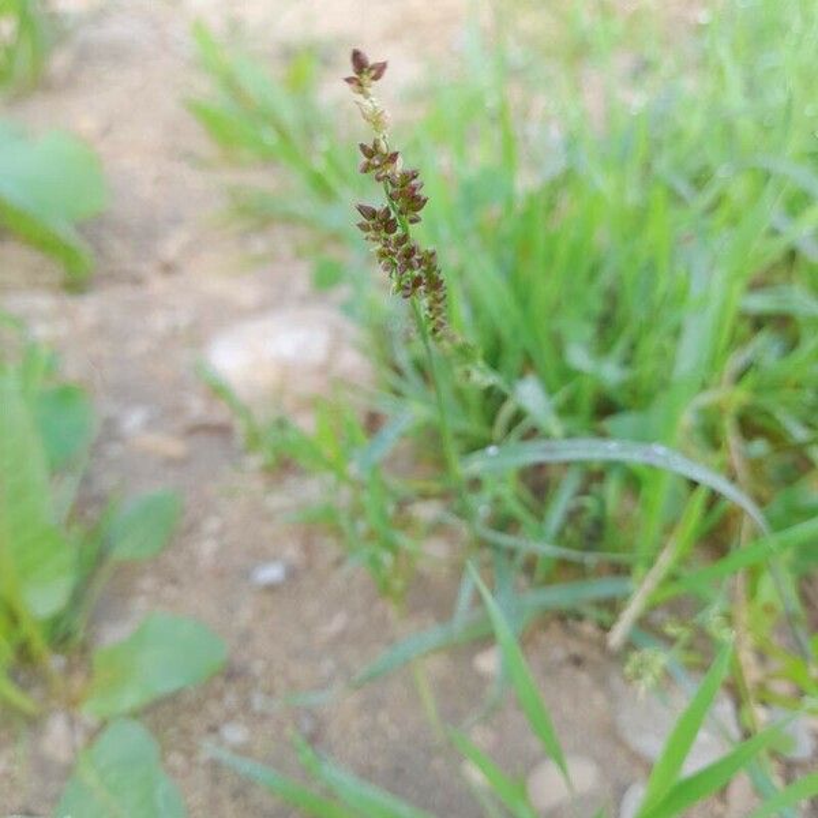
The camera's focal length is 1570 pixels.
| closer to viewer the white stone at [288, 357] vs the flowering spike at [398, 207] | flowering spike |
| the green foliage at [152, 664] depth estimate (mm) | 460 |
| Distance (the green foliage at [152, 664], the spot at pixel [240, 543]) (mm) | 67 |
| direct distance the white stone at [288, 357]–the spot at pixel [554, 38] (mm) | 266 |
